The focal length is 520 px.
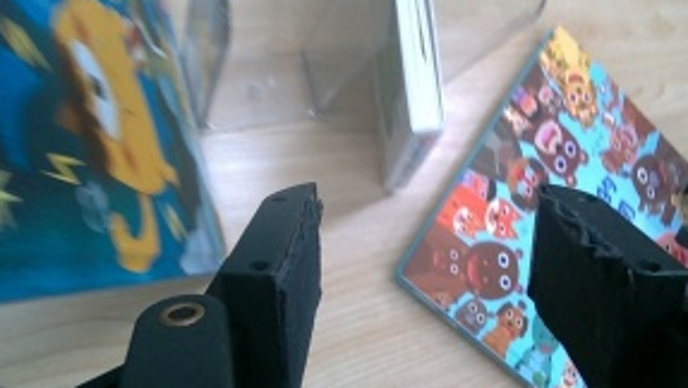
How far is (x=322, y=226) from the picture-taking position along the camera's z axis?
34.3cm

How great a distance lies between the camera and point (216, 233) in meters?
0.294

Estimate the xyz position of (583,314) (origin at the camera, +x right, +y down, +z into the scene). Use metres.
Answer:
(0.039, 0.020, 0.081)

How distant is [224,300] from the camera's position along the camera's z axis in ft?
0.241

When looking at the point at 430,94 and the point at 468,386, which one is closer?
the point at 430,94

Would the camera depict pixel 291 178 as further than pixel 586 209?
Yes

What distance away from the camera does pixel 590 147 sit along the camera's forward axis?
0.420 metres

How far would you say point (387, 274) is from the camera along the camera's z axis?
13.88 inches

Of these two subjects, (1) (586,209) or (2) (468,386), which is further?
(2) (468,386)

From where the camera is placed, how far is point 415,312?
1.161 ft

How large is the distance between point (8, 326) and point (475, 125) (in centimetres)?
33.0

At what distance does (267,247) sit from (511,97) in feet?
1.181

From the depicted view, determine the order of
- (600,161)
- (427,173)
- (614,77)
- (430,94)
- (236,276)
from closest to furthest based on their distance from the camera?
(236,276) < (430,94) < (427,173) < (600,161) < (614,77)

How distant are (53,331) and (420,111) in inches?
8.68

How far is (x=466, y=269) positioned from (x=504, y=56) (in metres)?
0.194

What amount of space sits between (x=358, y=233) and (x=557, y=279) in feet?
0.863

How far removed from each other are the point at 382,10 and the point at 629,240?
8.25 inches

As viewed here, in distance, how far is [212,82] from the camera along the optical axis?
337mm

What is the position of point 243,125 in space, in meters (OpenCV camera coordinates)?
(-0.064, -0.043, 0.338)

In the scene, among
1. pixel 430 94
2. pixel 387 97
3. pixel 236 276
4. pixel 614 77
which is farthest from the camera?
pixel 614 77

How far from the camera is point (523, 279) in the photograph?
1.203 feet

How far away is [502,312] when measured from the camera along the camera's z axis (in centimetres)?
35.5

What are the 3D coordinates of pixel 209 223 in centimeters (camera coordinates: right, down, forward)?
(-7.1, 1.6, 28.2)
